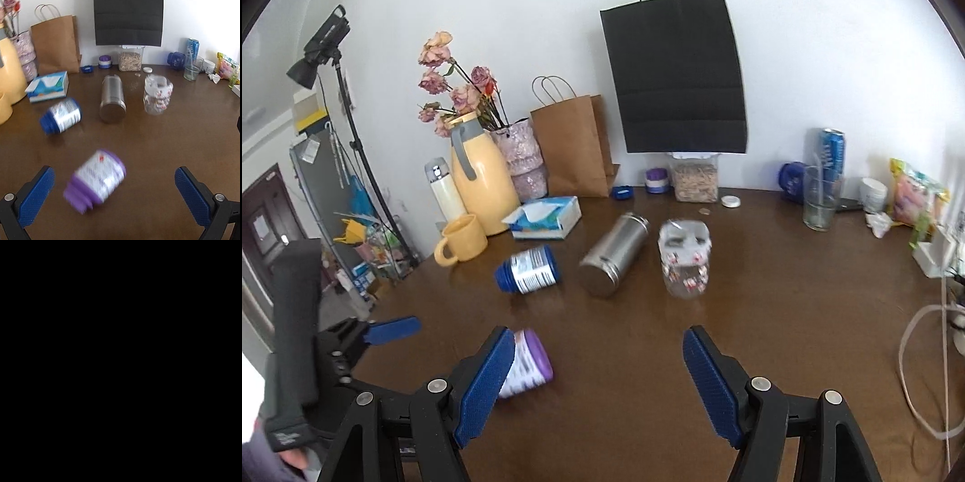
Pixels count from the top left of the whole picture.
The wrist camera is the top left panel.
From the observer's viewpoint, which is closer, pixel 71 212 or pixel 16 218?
pixel 16 218

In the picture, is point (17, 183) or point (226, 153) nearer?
point (17, 183)

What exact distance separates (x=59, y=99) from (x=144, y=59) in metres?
0.451

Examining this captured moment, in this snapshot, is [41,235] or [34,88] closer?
[41,235]

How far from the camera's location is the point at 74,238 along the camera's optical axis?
0.159 metres

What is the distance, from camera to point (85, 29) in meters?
0.522

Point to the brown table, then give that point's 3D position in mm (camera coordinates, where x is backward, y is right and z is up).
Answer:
[161,144], at (-304, 93, -55)

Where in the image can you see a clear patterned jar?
(157,96)

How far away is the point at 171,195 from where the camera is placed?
0.219 m

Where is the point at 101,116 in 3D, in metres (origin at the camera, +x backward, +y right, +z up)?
(-0.338, -0.044, 0.008)

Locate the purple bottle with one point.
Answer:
(98, 179)

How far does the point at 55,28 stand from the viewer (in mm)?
450

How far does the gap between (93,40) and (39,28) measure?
254 millimetres

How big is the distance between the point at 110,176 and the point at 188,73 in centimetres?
54.8

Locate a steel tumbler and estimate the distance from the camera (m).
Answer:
(113, 99), 0.322 m

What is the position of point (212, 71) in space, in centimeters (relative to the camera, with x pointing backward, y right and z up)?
(-62.2, 50.6, 26.8)

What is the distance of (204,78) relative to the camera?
59.1 centimetres

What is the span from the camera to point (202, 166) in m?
0.260

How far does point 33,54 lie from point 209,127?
733 mm

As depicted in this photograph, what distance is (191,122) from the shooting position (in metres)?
0.359

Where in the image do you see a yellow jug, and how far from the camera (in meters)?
[4, 71], 0.340 meters

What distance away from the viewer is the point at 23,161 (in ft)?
0.848

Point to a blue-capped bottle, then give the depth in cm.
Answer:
(62, 114), 29.6 cm
